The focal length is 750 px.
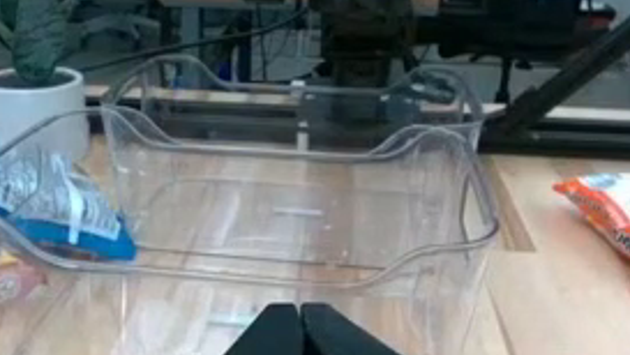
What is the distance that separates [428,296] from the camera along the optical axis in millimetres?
386

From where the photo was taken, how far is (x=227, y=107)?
0.795 m

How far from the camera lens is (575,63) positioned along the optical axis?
0.772m

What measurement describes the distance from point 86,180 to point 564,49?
2.353m

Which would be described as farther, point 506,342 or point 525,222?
point 525,222

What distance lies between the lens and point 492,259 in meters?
0.573

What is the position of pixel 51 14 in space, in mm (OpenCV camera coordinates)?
(-243, -150, 670)

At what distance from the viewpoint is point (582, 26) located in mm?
2663

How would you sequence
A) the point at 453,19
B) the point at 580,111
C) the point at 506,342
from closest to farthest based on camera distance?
the point at 506,342 < the point at 580,111 < the point at 453,19

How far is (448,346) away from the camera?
0.417 meters

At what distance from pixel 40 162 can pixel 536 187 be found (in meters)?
0.444

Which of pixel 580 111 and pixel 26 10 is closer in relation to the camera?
pixel 26 10

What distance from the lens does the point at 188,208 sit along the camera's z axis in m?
0.602

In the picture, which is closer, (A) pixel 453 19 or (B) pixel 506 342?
(B) pixel 506 342

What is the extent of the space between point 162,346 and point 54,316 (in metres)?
0.059

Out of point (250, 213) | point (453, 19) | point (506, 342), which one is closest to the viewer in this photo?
point (506, 342)

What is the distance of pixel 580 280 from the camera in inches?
21.59

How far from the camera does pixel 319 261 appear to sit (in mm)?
575

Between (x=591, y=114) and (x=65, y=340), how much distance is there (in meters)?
0.691

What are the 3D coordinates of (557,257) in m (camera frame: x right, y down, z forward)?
(0.179, 0.060, 0.583)

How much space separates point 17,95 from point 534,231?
472 millimetres

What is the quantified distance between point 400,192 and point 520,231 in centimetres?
10.8

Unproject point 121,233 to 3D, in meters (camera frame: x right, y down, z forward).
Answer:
(-0.145, 0.042, 0.545)
